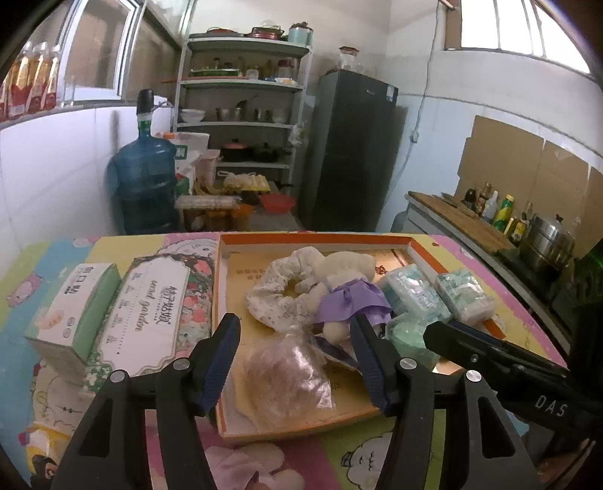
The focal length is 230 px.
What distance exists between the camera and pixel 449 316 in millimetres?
192

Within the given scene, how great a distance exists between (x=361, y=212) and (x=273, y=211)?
3.937ft

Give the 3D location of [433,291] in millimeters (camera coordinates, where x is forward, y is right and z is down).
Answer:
(207, 139, 34)

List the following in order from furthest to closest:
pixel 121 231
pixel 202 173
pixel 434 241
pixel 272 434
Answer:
pixel 202 173
pixel 121 231
pixel 434 241
pixel 272 434

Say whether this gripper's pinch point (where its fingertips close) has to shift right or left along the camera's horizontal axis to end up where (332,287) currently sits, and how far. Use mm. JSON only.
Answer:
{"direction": "right", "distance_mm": 28}

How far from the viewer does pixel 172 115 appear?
131.4cm

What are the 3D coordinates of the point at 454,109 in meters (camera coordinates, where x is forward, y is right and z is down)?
(1.132, 1.133, -1.072)

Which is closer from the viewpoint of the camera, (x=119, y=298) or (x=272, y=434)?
(x=272, y=434)

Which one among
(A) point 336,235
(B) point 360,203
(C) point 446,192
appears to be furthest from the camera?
(B) point 360,203

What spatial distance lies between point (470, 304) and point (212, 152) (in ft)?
4.64

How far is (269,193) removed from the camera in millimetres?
1331

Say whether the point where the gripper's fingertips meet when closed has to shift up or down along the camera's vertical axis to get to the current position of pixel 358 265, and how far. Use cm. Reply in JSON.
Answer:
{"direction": "up", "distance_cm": 2.8}

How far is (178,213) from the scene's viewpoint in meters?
0.86

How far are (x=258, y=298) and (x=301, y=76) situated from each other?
2.07m

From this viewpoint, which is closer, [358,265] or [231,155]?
[358,265]

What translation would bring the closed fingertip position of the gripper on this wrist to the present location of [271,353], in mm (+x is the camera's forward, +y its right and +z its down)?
(12, -17, 28)

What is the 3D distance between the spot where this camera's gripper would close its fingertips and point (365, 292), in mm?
61

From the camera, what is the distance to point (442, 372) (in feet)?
0.57

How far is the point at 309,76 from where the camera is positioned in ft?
5.38

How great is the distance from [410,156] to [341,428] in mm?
2059

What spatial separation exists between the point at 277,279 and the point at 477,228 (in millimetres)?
1051

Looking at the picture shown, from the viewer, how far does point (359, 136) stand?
162.5 centimetres

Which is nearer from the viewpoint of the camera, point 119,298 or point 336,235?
point 119,298

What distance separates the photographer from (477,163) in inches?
41.88

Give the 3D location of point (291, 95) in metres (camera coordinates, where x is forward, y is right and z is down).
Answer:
(1.732, -0.055, -1.472)

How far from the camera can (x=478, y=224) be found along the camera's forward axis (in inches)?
35.11

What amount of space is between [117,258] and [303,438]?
30.7 cm
